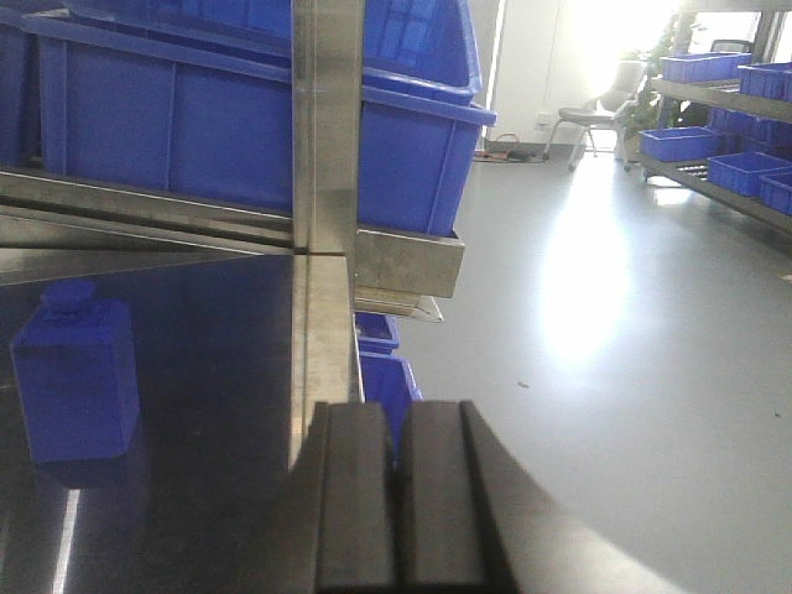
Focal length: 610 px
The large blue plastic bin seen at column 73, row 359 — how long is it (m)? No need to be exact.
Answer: I'd put the large blue plastic bin seen at column 73, row 359 at 0.09 m.
